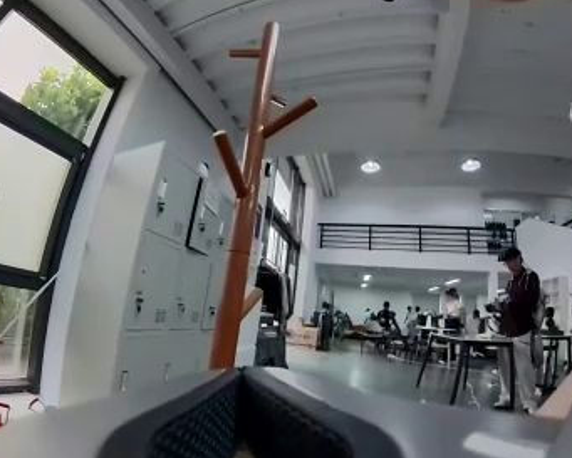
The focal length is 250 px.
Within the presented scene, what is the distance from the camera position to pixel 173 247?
46.82 inches

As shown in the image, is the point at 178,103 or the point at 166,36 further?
the point at 178,103

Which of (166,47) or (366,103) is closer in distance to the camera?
(166,47)

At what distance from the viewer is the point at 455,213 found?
5473 millimetres

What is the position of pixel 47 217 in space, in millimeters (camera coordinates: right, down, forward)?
(-1403, -97, 1121)

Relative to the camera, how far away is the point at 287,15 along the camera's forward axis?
1.455 meters

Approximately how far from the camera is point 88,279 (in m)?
1.002

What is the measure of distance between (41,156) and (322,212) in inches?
222.11

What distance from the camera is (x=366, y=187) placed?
6172 millimetres

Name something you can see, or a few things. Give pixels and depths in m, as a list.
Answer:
- rack (245, 208): 0.344 m

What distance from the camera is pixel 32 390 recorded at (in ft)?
2.840

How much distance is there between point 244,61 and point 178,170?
4.070 ft

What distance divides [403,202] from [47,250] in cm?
630.8

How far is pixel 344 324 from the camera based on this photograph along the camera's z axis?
568.0 cm

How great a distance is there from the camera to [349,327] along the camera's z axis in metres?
5.682

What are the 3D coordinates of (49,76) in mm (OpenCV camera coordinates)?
(-1429, -1012, 1055)

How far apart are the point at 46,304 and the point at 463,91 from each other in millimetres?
3431

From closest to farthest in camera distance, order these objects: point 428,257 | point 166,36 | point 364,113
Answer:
point 166,36
point 364,113
point 428,257
